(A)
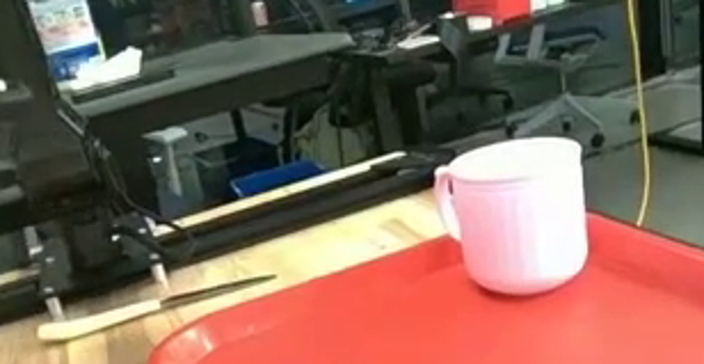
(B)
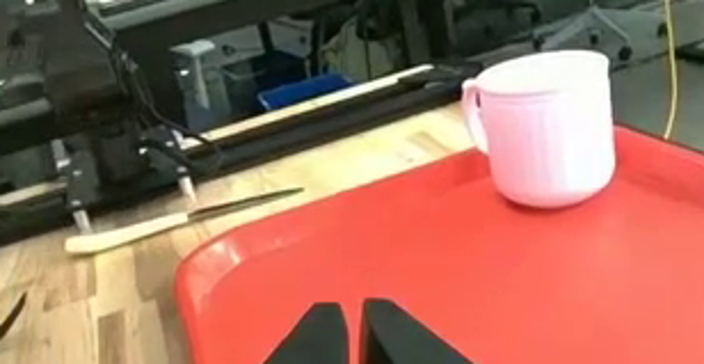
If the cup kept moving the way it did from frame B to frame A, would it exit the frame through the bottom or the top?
the bottom
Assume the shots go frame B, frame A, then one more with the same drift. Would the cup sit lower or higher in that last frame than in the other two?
lower
